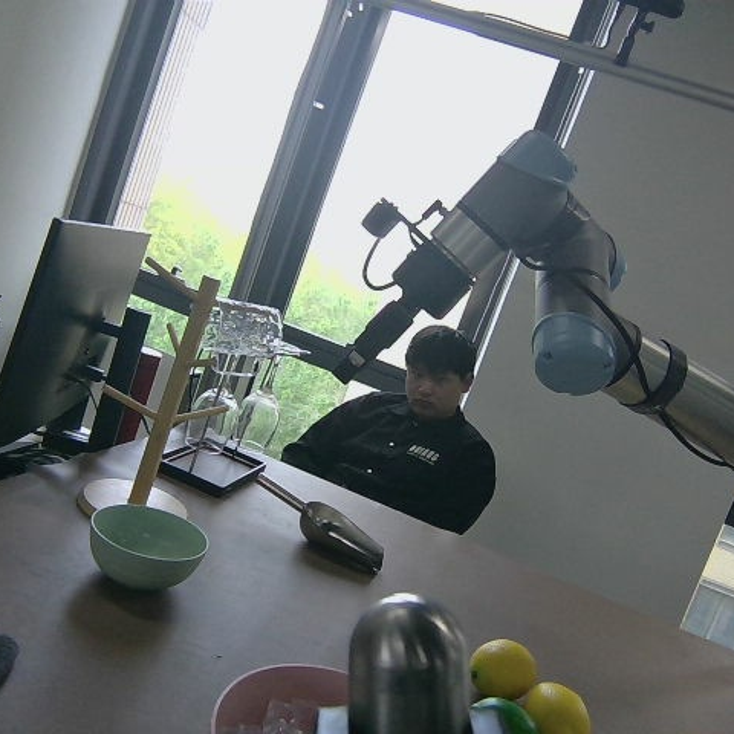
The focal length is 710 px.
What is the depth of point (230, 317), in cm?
96.7
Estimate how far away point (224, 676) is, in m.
0.690
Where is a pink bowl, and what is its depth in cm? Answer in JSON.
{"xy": [243, 702], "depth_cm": 53.2}
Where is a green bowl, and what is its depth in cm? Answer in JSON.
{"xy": [152, 542], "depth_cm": 85.2}
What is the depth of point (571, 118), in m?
2.529
